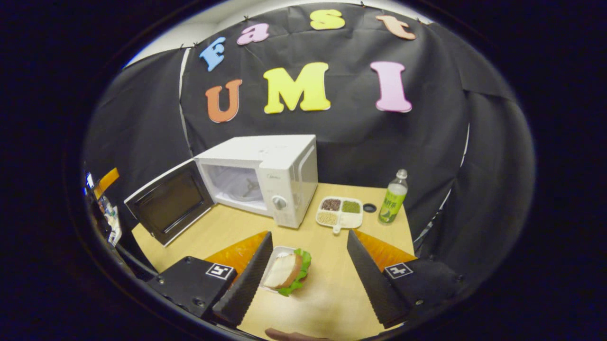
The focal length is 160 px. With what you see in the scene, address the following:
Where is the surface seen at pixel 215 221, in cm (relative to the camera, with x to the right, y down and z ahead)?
(-36.1, 21.8, 50.2)

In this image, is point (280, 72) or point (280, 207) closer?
point (280, 207)

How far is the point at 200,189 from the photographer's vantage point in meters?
0.528

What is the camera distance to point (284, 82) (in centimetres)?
62.0

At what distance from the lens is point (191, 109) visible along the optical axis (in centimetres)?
72.3

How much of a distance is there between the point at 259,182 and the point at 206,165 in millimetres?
315

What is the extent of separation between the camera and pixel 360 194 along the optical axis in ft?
1.992

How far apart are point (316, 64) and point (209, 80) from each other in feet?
2.182

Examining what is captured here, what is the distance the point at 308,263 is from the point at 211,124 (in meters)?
0.995

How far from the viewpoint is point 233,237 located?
0.426 metres

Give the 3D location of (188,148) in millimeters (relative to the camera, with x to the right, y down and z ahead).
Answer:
(-881, -213, 874)

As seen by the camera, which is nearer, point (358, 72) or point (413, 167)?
point (358, 72)

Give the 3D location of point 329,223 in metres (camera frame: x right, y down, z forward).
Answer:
(0.077, 0.182, 0.454)

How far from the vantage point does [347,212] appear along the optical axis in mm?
502

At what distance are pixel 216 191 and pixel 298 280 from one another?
0.576m

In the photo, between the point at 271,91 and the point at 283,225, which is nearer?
the point at 283,225

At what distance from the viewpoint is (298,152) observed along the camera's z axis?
44.1 centimetres

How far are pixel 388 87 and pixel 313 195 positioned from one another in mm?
627

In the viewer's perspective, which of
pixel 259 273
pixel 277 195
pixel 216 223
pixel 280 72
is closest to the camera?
pixel 259 273

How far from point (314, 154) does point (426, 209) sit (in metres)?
0.752

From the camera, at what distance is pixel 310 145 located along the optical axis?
1.778 feet

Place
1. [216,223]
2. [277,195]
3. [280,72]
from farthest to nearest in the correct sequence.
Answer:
[280,72] > [216,223] > [277,195]

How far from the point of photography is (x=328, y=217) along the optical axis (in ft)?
1.588
